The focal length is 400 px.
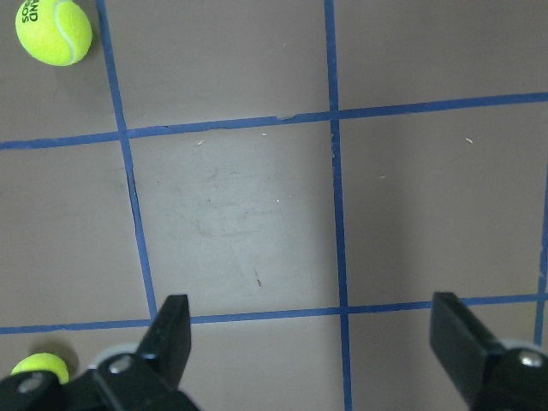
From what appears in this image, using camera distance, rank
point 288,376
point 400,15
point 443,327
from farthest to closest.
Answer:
point 288,376 > point 400,15 > point 443,327

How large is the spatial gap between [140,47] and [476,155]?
38.6cm

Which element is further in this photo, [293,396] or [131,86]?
[293,396]

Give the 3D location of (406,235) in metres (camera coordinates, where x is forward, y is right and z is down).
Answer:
(0.471, 0.147, 0.038)

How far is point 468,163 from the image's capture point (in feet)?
1.475

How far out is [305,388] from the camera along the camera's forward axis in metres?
0.525

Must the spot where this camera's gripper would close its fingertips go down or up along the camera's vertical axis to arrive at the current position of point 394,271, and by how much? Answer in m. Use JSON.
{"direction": "down", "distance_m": 0.042}

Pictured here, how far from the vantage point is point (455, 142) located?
444 millimetres

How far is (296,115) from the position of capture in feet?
1.450

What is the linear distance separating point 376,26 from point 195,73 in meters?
0.198

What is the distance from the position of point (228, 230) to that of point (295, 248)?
83mm

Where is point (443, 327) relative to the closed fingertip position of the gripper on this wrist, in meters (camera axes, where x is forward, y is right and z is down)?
(-0.027, 0.042, 0.002)

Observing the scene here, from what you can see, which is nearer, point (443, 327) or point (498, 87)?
point (443, 327)

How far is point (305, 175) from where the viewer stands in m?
0.458

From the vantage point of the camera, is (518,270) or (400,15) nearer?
(400,15)

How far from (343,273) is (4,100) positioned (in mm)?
437

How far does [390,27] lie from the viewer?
1.371ft

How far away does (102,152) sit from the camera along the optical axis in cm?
45.8

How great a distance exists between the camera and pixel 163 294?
0.499 metres

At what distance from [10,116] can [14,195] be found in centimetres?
9.3

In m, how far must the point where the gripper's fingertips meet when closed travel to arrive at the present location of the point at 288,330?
0.368

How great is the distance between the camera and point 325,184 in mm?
460

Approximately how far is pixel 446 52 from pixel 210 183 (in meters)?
0.293

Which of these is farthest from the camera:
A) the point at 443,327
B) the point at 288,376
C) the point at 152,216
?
the point at 288,376

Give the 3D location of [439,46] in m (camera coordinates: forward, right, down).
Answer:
(0.421, 0.167, -0.166)

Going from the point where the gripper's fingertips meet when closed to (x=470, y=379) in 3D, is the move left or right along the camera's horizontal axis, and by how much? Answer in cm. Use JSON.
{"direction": "right", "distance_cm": 4.2}

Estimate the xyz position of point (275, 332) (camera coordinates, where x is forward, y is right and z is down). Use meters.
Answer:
(0.507, -0.007, 0.163)
